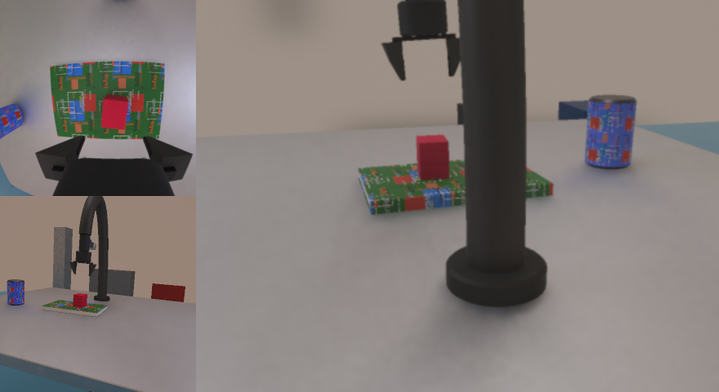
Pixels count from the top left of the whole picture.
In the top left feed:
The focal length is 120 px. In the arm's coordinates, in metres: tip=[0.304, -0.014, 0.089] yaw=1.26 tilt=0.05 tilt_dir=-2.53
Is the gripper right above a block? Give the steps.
Block: at (115, 111)
Spot straight below the gripper: (116, 114)
Gap right in the image: about -0.003 m
Gap up in the image: about 0.004 m
Image right, in the arm's axes = (cos(yaw), sin(yaw)) = (cos(1.26), sin(1.26)) = (0.306, 0.952)
Image up, in the arm's axes = (-sin(yaw), cos(yaw)) = (-0.952, 0.306)
Move = gap right * image right + gap up * image up = -0.003 * (0.306, 0.952) + 0.004 * (-0.952, 0.306) = (-0.005, -0.002) m
Goal = tip + move = (0.304, -0.014) + (-0.005, -0.002) = (0.299, -0.016) m
Distance to move = sqrt((-0.005)^2 + (-0.002)^2) = 0.005 m
Lined up (within 0.02 m)? 0.005 < 0.02, so yes
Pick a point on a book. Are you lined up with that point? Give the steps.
Book: at (101, 80)
Spot straight below the gripper: (116, 114)
Gap right in the image: about -0.032 m
Gap up in the image: about 0.054 m
Image right, in the arm's axes = (cos(yaw), sin(yaw)) = (cos(1.26), sin(1.26)) = (0.306, 0.952)
Image up, in the arm's axes = (-sin(yaw), cos(yaw)) = (-0.952, 0.306)
Move = gap right * image right + gap up * image up = -0.032 * (0.306, 0.952) + 0.054 * (-0.952, 0.306) = (-0.061, -0.014) m
Goal = tip + move = (0.304, -0.014) + (-0.061, -0.014) = (0.243, -0.028) m
Distance to move = sqrt((-0.061)^2 + (-0.014)^2) = 0.063 m
Lined up (within 0.02 m)? 0.063 >= 0.02, so no
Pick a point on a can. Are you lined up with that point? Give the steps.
Can: at (2, 121)
Spot straight below the gripper: (116, 114)
Gap right in the image: about -0.272 m
Gap up in the image: about -0.023 m
Image right, in the arm's axes = (cos(yaw), sin(yaw)) = (cos(1.26), sin(1.26)) = (0.306, 0.952)
Image up, in the arm's axes = (-sin(yaw), cos(yaw)) = (-0.952, 0.306)
Move = gap right * image right + gap up * image up = -0.272 * (0.306, 0.952) + (-0.023) * (-0.952, 0.306) = (-0.061, -0.266) m
Goal = tip + move = (0.304, -0.014) + (-0.061, -0.266) = (0.243, -0.280) m
Distance to move = sqrt((-0.061)^2 + (-0.266)^2) = 0.273 m
Lined up (within 0.02 m)? 0.273 >= 0.02, so no
